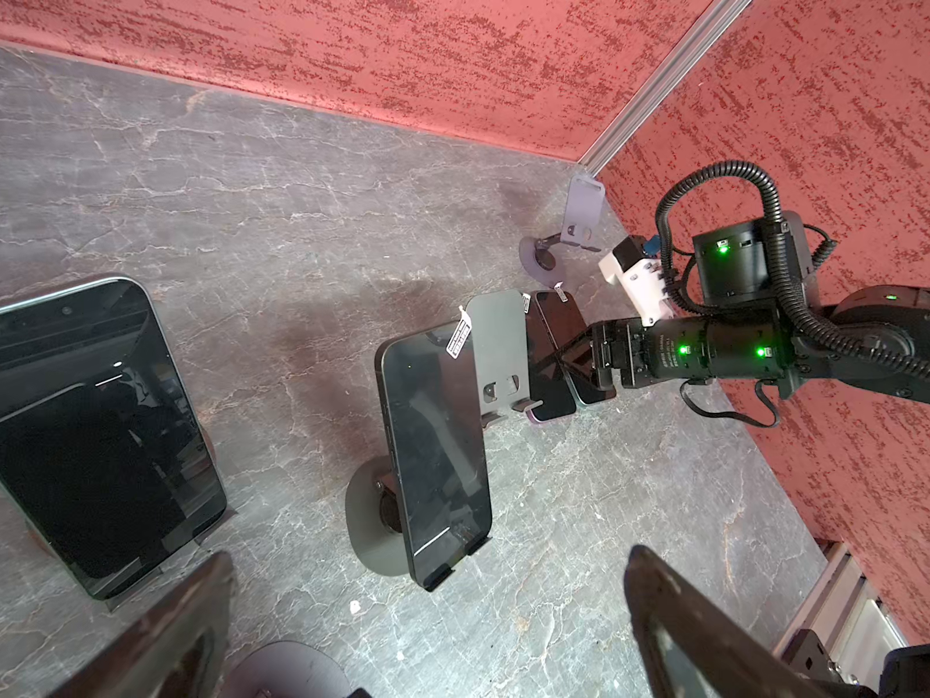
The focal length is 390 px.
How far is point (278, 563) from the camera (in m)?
0.259
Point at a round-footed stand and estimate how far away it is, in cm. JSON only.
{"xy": [371, 505], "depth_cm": 30.4}
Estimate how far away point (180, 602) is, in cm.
7.6
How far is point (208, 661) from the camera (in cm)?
8.3
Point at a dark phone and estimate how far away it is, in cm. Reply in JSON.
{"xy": [53, 376], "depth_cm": 15.5}
